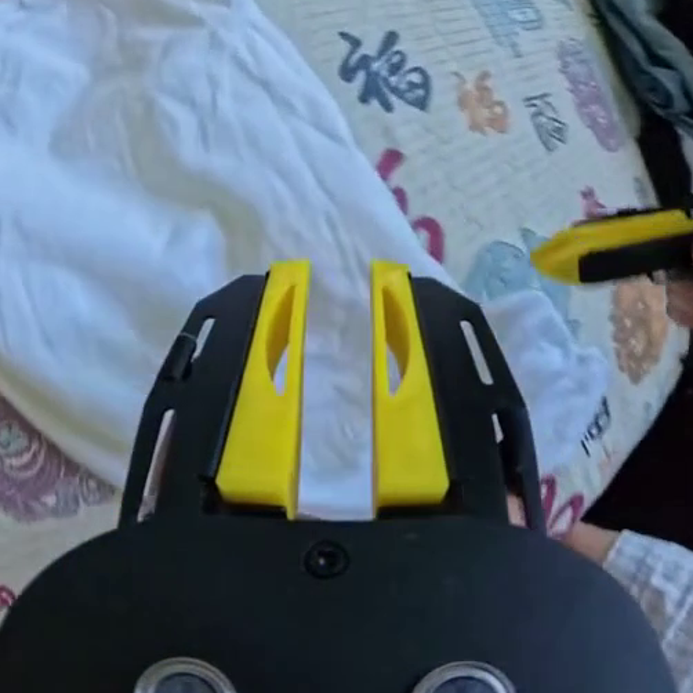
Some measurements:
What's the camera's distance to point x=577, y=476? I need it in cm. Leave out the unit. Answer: 43.9
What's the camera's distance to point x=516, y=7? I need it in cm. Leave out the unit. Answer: 34.0
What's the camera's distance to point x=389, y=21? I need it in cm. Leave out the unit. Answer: 27.1
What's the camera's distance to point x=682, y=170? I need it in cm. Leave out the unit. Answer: 46.7
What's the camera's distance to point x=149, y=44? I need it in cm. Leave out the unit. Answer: 19.8
